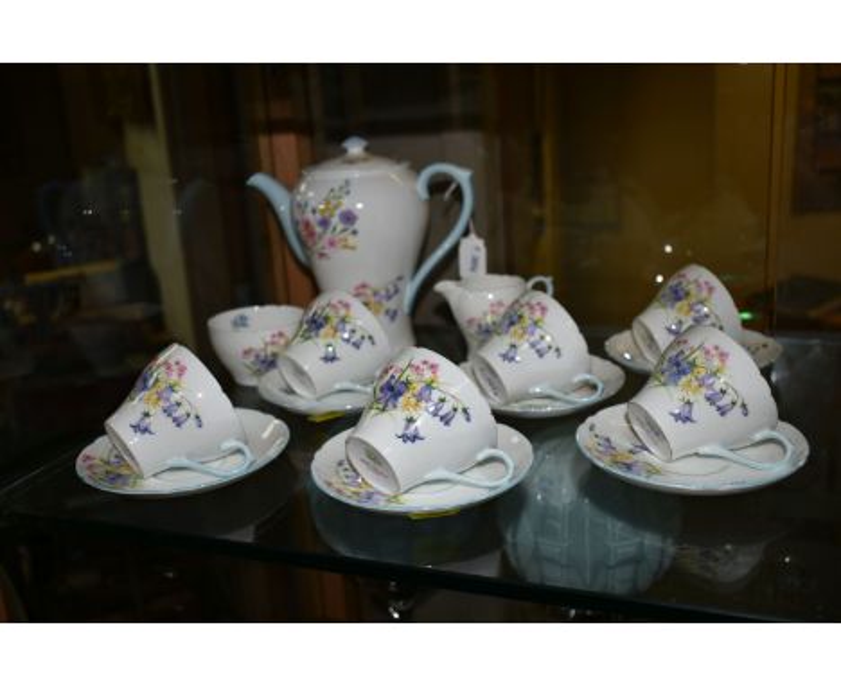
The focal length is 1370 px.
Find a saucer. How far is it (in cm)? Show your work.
Position in the image: (683, 471)
Opposite edges: (579, 448), (793, 473)
Size in pixels = √((793 − 579)² + (473 − 448)²) = 215 px
Physical size ≈ 13.5 cm
Distance = focal length × physical size / size in pixels = 1370 × 13.5 / 215 = 86.0 cm
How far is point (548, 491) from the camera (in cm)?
89.3
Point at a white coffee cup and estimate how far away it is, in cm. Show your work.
Position in the image: (424, 426)
Opposite edges: (356, 426), (495, 428)
Size in pixels = √((495 − 356)² + (428 − 426)²) = 139 px
Physical size ≈ 8.6 cm
Distance = focal length × physical size / size in pixels = 1370 × 8.6 / 139 = 84.8 cm
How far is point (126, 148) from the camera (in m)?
1.066
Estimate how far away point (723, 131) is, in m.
1.127
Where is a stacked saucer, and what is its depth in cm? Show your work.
Position in the image: (698, 424)
Opposite edges: (577, 433), (793, 426)
Size in pixels = √((793 − 577)² + (433 − 426)²) = 216 px
Physical size ≈ 13.6 cm
Distance = focal length × physical size / size in pixels = 1370 × 13.6 / 216 = 86.3 cm
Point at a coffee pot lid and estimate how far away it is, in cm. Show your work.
Position in the image: (354, 160)
Opposite edges: (304, 171), (405, 162)
Size in pixels = √((405 − 304)² + (171 − 162)²) = 101 px
Physical size ≈ 8.1 cm
Distance = focal length × physical size / size in pixels = 1370 × 8.1 / 101 = 109.9 cm
